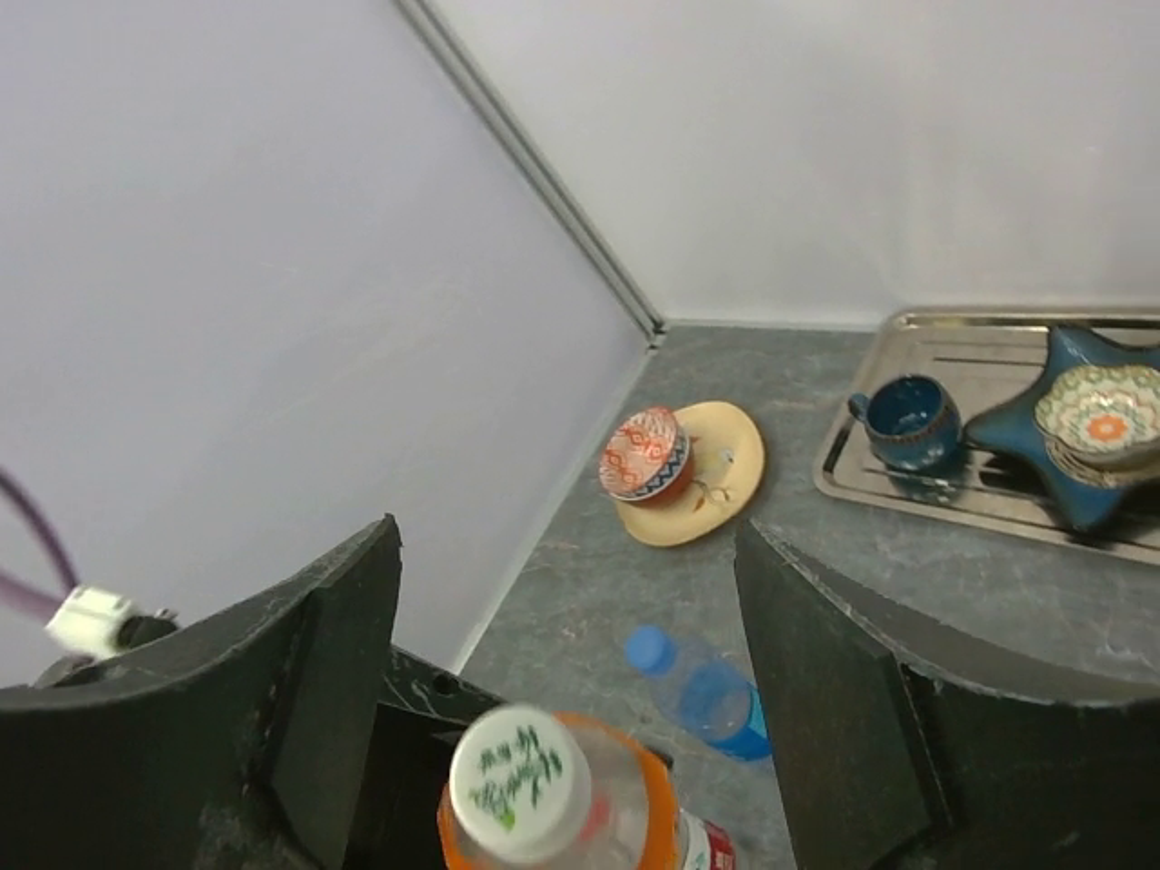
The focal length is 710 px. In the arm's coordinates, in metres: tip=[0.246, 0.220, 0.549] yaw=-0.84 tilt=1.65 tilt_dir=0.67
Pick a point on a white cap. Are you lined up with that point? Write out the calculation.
White cap: pixel (521, 778)
Spot straight below the gripper: below the picture
Error right in the picture ≈ -0.031 m
Error up in the picture ≈ -0.034 m, after correcting for the viewing angle (in raw pixels, the point is above the landing spot)
Picture right, in the arm's axes = (cos(yaw), sin(yaw)) = (cos(-0.84), sin(-0.84)) = (0.667, -0.745)
Picture up, in the arm's axes = (-sin(yaw), cos(yaw)) = (0.745, 0.667)
Move = error right × picture right + error up × picture up = -0.031 × (0.667, -0.745) + (-0.034) × (0.745, 0.667) = (-0.046, 0.000) m
New position = tip + move = (0.246, 0.220) + (-0.046, 0.000) = (0.200, 0.220) m
Length of the move = √((-0.046)² + 0.000²) = 0.046 m
Lined up (within 0.02 m)? 0.046 ≥ 0.02, so no
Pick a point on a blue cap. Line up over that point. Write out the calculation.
Blue cap: pixel (649, 651)
Spot straight below the gripper: below the picture
Error right in the picture ≈ -0.141 m
Error up in the picture ≈ 0.162 m
Picture right, in the arm's axes = (cos(yaw), sin(yaw)) = (cos(-0.84), sin(-0.84)) = (0.667, -0.745)
Picture up, in the arm's axes = (-sin(yaw), cos(yaw)) = (0.745, 0.667)
Move = error right × picture right + error up × picture up = -0.141 × (0.667, -0.745) + 0.162 × (0.745, 0.667) = (0.027, 0.213) m
New position = tip + move = (0.246, 0.220) + (0.027, 0.213) = (0.273, 0.433) m
Length of the move = √(0.027² + 0.213²) = 0.215 m
Lined up already (within 0.02 m)? 0.215 ≥ 0.02, so no
